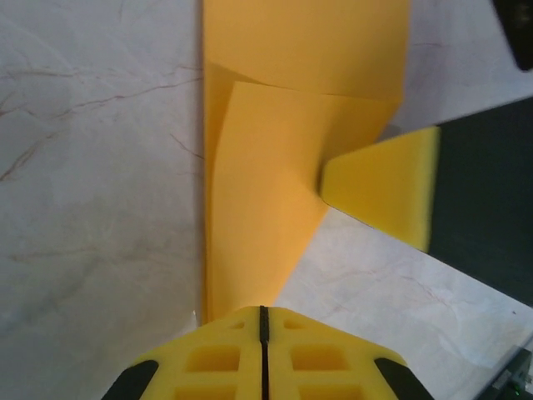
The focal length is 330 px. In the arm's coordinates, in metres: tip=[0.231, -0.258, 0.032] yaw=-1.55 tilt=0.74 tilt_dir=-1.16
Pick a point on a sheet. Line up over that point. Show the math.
Sheet: pixel (275, 192)
Where the gripper would land: (234, 305)
Error right in the picture ≈ 0.017 m
Error up in the picture ≈ 0.035 m
Picture right, in the arm's axes = (cos(yaw), sin(yaw)) = (cos(-1.55), sin(-1.55)) = (0.021, -1.000)
Picture up, in the arm's axes = (-sin(yaw), cos(yaw)) = (1.000, 0.021)
Move = error right × picture right + error up × picture up = 0.017 × (0.021, -1.000) + 0.035 × (1.000, 0.021) = (0.035, -0.016) m
Goal = tip + move = (0.231, -0.258) + (0.035, -0.016) = (0.266, -0.274) m
Distance to move = √(0.035² + (-0.016)²) = 0.038 m
Lined up before moving (within 0.02 m)? 0.038 ≥ 0.02, so no
